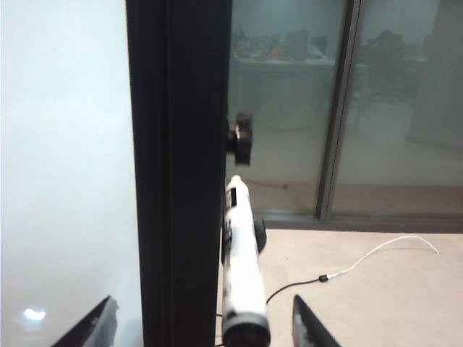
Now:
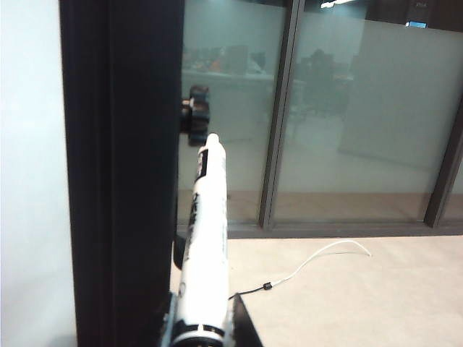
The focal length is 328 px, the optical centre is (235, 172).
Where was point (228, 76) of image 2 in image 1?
[286, 64]
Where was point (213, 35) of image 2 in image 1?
[272, 22]
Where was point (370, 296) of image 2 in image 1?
[435, 296]
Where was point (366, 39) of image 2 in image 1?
[441, 17]
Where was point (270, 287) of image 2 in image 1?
[327, 279]
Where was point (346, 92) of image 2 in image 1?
[416, 76]
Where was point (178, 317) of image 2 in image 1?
moved
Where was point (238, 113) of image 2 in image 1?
[296, 101]
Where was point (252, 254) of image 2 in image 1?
[308, 244]
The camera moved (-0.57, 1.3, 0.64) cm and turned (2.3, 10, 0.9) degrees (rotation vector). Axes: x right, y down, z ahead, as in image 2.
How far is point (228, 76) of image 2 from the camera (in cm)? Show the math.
Same point in image 1: (286, 64)
Lens distortion: small
Corrected for the turn = (286, 64) rotated by (-2.3, -10, -0.9) degrees = (227, 79)
Disparity in y = 79 - 76 = 3 px, too small to triangulate
Depth by eye ~ 148.8 cm
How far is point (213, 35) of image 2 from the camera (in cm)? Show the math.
Same point in image 1: (272, 22)
Lens distortion: small
Corrected for the turn = (272, 22) rotated by (-2.3, -10, -0.9) degrees = (212, 38)
Disparity in y = 38 - 35 = 3 px, too small to triangulate
Depth by eye ~ 141.2 cm
